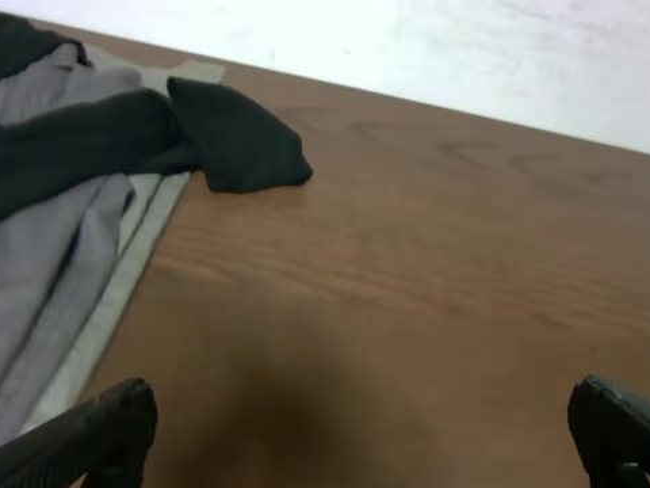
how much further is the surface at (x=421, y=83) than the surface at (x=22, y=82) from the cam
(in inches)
around 7.6 in

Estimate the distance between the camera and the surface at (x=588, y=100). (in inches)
around 22.3 in

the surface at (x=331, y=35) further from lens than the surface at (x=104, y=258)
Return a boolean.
true

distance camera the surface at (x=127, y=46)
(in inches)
around 21.5 in

